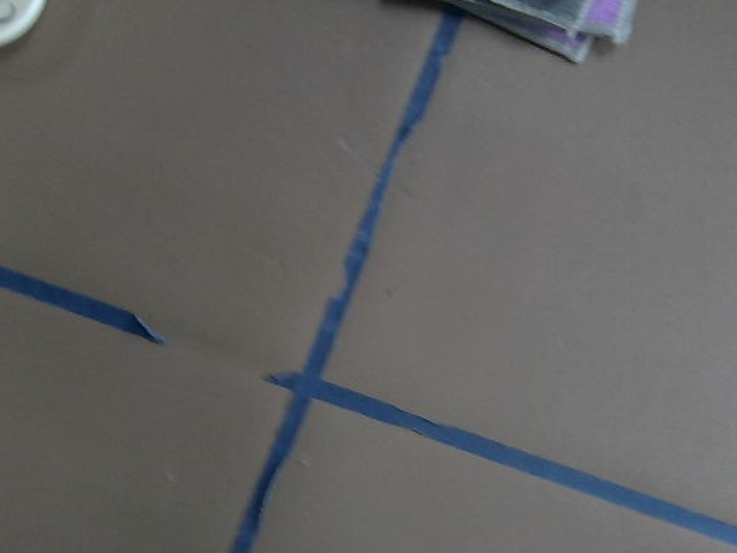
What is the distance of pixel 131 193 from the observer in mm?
326

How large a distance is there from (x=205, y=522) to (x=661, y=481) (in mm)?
243

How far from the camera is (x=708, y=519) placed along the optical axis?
35.5 centimetres

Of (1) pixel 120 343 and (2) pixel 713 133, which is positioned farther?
(2) pixel 713 133

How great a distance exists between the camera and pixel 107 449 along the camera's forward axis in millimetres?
327

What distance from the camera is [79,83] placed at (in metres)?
0.32

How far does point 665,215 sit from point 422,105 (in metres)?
0.14

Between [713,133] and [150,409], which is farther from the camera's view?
[713,133]

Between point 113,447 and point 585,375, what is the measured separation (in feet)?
0.81

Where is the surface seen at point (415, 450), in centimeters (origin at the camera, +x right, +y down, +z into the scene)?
(2.4, 9.1, 34.1)

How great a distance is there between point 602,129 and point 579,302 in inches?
3.59

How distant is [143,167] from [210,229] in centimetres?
4.6

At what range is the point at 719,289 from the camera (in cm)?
35.3

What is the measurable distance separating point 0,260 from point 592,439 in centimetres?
31.9

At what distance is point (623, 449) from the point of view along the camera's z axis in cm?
35.0

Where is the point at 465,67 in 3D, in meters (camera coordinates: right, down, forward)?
(0.050, -0.108, 0.339)

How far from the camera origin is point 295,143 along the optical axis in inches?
13.10

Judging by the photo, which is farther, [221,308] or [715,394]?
[715,394]

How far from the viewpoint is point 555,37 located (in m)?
0.34

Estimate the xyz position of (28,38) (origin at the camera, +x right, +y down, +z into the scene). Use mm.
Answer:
(-169, -118, 320)

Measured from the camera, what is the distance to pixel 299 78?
33.2 centimetres
